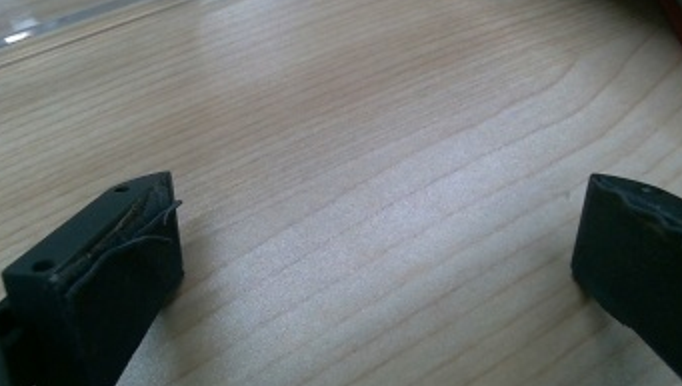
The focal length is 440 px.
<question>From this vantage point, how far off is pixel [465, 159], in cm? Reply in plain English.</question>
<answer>Along the camera's viewing axis, pixel [465, 159] is 10.9 cm out.</answer>
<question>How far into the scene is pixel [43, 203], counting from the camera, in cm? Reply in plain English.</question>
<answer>From the viewpoint of this photo, pixel [43, 203] is 10.4 cm away.</answer>
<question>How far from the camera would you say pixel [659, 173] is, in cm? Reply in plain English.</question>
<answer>From where the picture was taken, pixel [659, 173] is about 10.8 cm away.</answer>
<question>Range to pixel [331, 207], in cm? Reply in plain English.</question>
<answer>Measured from the camera, pixel [331, 207] is 10.4 cm away.</answer>
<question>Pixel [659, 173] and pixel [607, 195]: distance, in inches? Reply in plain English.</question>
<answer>The actual distance between pixel [659, 173] and pixel [607, 195] is close to 1.7 in.</answer>
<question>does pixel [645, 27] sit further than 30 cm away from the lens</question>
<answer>no</answer>
